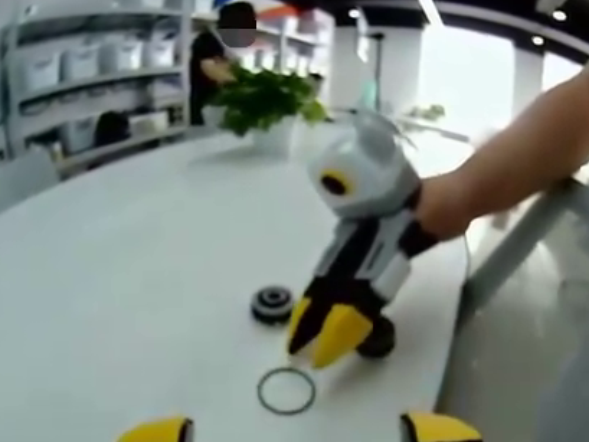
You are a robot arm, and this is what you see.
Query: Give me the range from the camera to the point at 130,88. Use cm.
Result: 238.3 centimetres or so.
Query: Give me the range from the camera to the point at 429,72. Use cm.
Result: 443.0 centimetres or so.
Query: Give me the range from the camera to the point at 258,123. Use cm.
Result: 88.4 centimetres or so.
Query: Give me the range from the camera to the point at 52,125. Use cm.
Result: 185.3 centimetres or so.
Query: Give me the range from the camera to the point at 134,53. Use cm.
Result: 183.8 centimetres or so.
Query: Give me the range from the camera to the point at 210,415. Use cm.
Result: 18.2 centimetres or so.
